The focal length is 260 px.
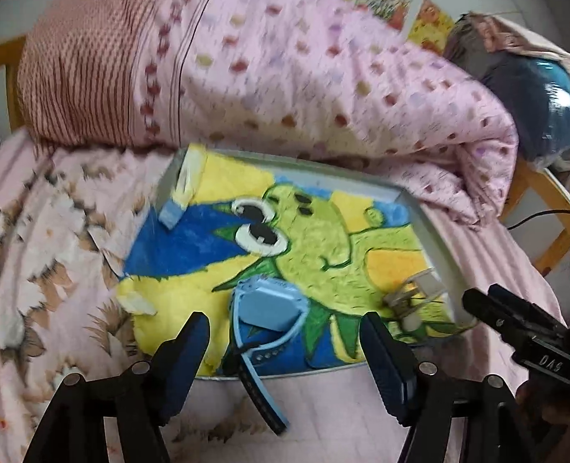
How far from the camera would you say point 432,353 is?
8.30 inches

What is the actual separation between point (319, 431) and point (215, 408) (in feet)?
0.251

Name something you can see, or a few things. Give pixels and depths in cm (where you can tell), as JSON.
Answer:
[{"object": "pink floral sheet", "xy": [8, 260]}, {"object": "rolled pink dotted quilt", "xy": [302, 84], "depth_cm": 25.6}]

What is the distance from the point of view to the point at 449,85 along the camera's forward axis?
0.925ft

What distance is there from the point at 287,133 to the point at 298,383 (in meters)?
0.271

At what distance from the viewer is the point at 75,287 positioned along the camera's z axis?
0.521 feet

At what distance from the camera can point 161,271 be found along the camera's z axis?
0.190 metres

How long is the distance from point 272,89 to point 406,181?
0.998ft

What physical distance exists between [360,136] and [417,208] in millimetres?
146

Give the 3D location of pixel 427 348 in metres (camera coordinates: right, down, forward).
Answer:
(0.147, 0.117, 0.214)

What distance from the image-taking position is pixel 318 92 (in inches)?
10.37

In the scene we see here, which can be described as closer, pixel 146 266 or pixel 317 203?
pixel 146 266

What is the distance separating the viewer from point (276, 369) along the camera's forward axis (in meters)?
0.172

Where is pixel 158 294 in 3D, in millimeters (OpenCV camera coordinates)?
(-95, 46, 172)

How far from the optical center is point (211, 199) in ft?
0.924

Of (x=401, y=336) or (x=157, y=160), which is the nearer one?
(x=401, y=336)

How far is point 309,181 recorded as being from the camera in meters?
0.346

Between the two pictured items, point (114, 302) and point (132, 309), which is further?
point (114, 302)
